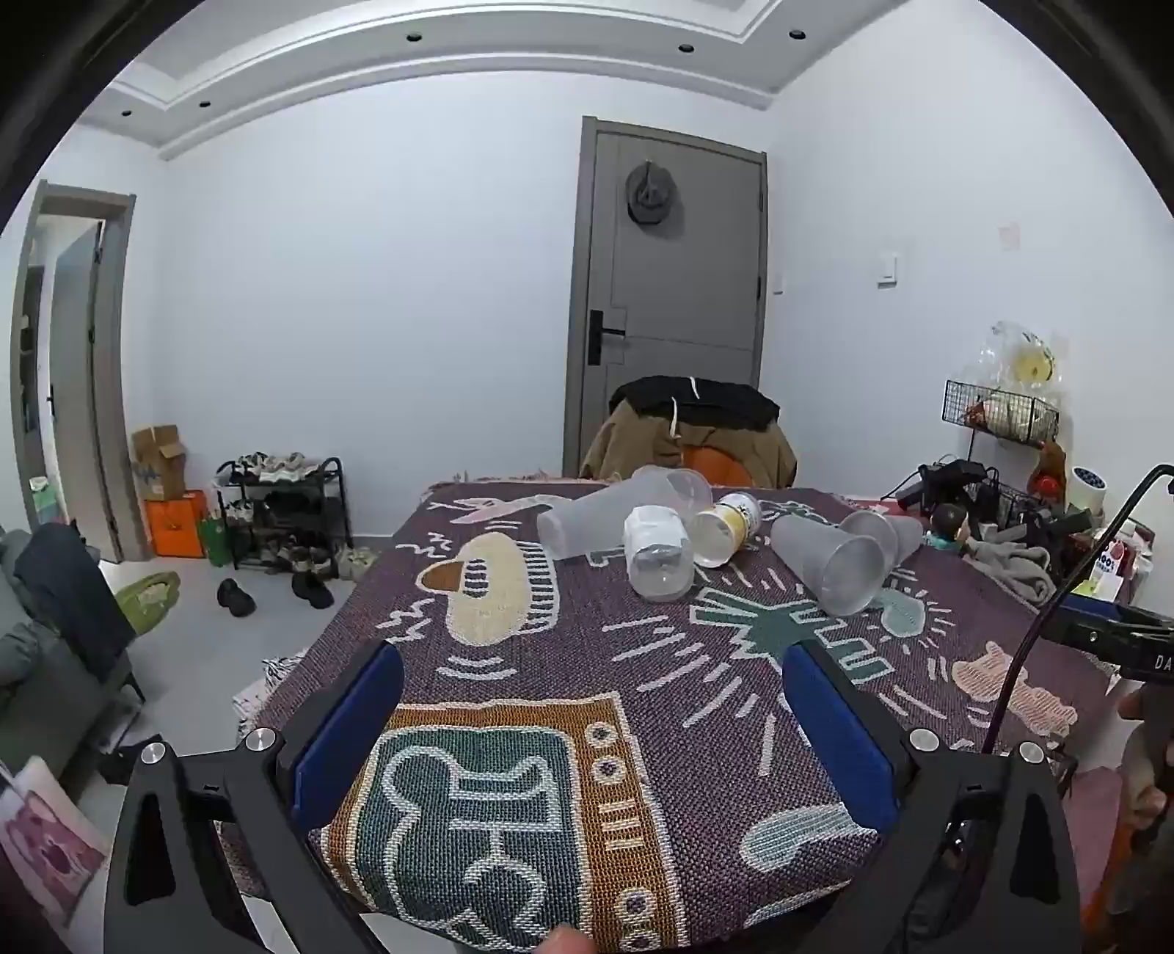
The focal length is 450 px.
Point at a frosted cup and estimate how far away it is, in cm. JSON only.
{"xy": [588, 525], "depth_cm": 49.0}
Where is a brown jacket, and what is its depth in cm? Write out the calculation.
Location: (629, 442)
Edge pixels: (594, 439), (791, 449)
Span in pixels = sqrt((791 - 594)^2 + (449 - 439)^2) = 197 px
Physical span: about 57.8 cm
Depth = focal length * physical span / span in pixels = 450 * 57.8 / 197 = 132.0 cm
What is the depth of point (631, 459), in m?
1.27
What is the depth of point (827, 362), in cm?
142.8
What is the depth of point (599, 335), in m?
1.81
